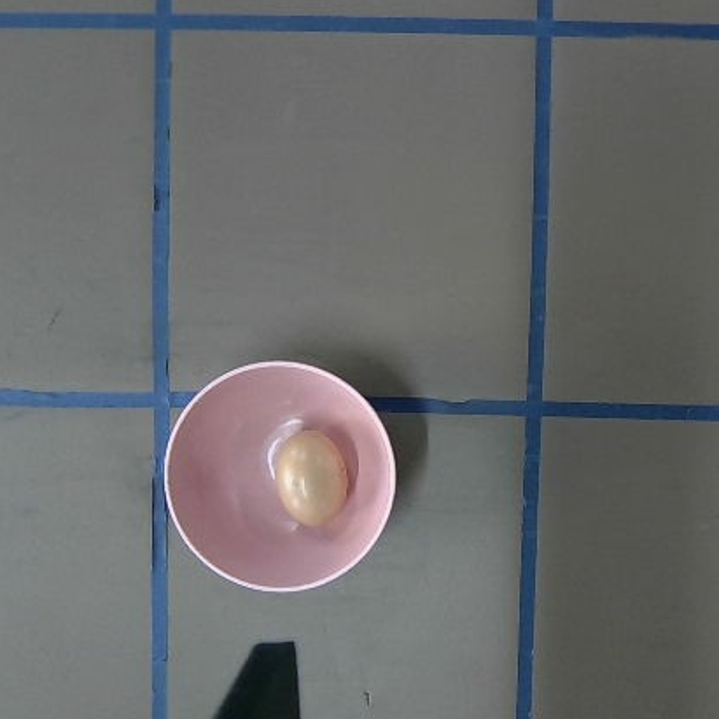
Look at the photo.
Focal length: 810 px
[request] What's the grasp width for the egg (millimetres)? Roughly is fine. Digits only.
[reply] 45
